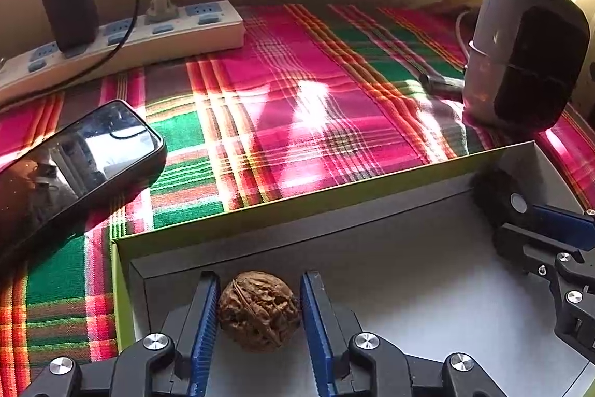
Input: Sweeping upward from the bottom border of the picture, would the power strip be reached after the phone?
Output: yes
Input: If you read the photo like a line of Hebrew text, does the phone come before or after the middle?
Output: after
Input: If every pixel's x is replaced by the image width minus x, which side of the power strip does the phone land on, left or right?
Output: right
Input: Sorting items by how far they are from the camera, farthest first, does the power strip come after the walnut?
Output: no
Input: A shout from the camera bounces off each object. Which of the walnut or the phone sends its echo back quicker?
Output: the walnut
